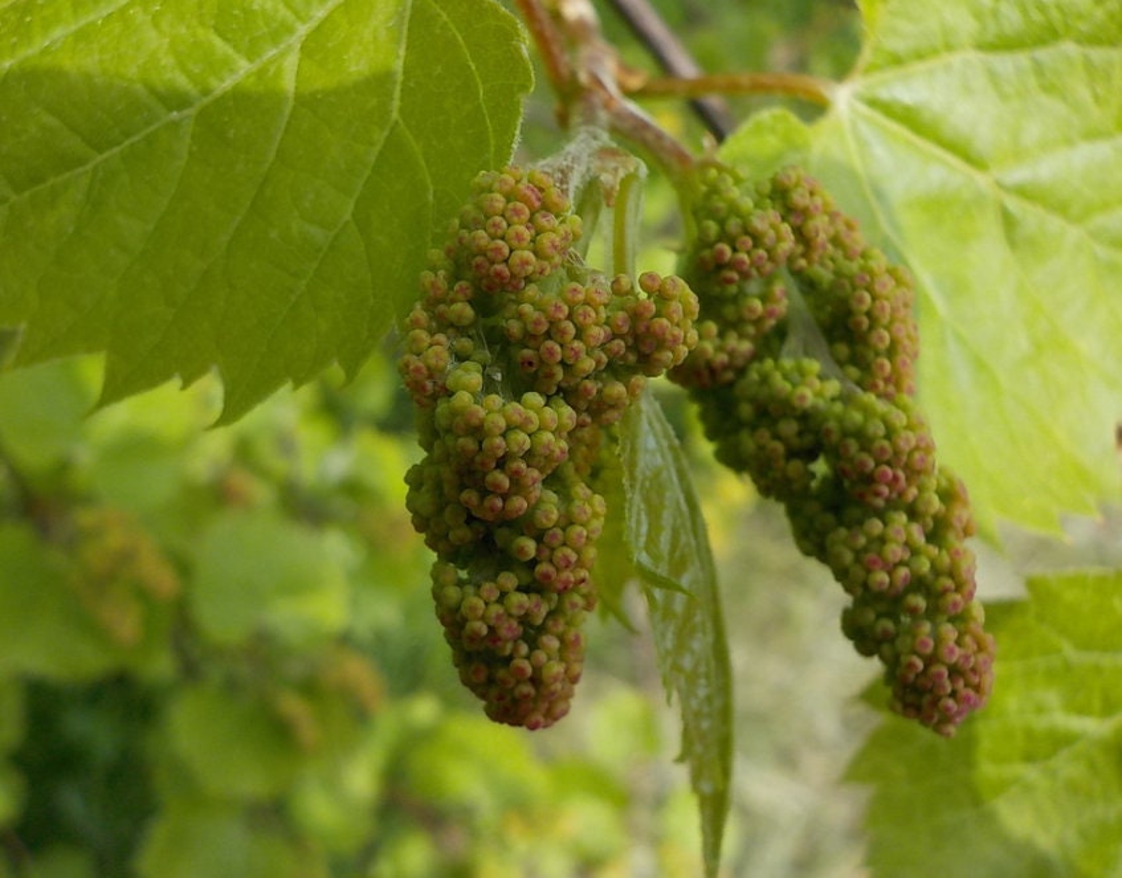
In the real world, the longest dimension of the green berry cluster tip at [522, 429] is about 3.9 cm.
From the camera's viewpoint, the farther of the vine stem at [739, 86] and the green berry cluster tip at [522, 429] is the vine stem.
Measured across, the vine stem at [739, 86] comes to 0.2 cm.
The segment joining the vine stem at [739, 86] and the green berry cluster tip at [522, 429] has a length of 6.2 cm.
